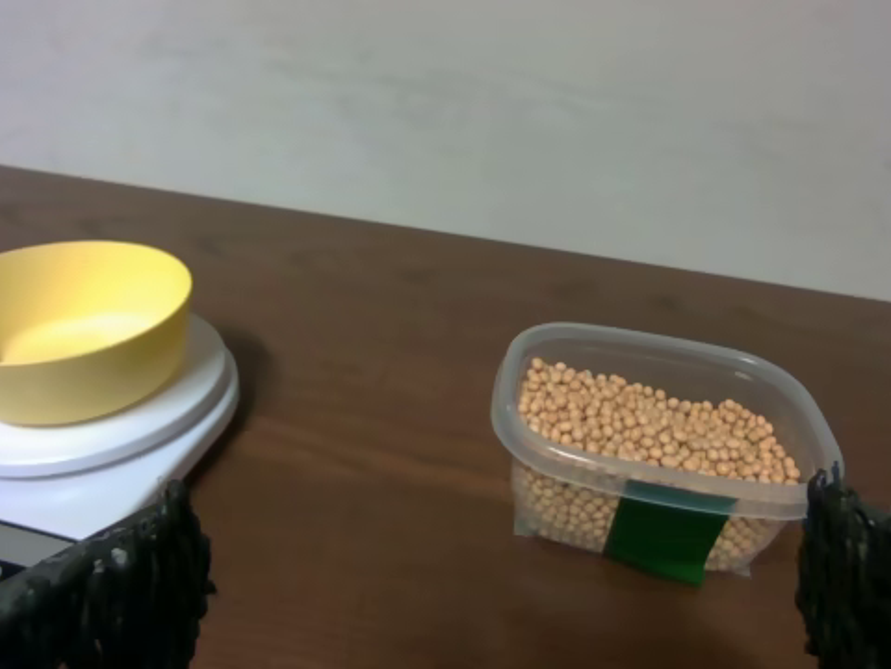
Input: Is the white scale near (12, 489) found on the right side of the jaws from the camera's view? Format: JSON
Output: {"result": false}
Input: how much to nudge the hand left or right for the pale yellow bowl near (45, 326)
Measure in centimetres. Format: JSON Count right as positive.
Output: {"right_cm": -23.7}
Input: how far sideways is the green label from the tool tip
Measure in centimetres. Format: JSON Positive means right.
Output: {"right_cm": 7.5}
